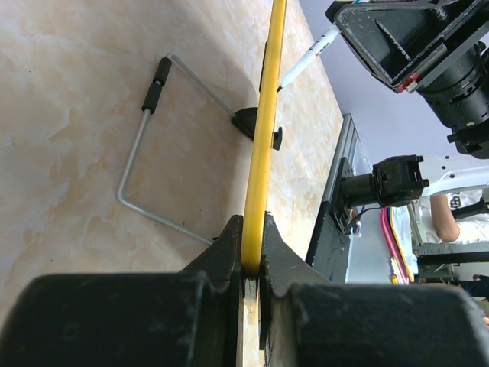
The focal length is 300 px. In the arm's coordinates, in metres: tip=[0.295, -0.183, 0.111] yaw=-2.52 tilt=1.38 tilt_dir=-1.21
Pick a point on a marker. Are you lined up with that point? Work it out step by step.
Marker: pixel (333, 30)
Going straight down, the gripper lands at: (136, 243)
Offset right in the image: about 0.073 m
Offset up in the image: about 0.176 m
Image right, in the arm's axes = (cos(yaw), sin(yaw)) = (cos(-2.52), sin(-2.52)) = (-0.813, -0.582)
Image up, in the arm's axes = (-sin(yaw), cos(yaw)) = (0.582, -0.813)
Move = offset right * image right + offset up * image up = 0.073 * (-0.813, -0.582) + 0.176 * (0.582, -0.813) = (0.043, -0.186) m
Target = tip + move = (0.295, -0.183) + (0.043, -0.186) = (0.338, -0.369) m
Distance to move = sqrt(0.043^2 + (-0.186)^2) = 0.191 m
Lined up (within 0.02 m)? 0.191 >= 0.02, so no
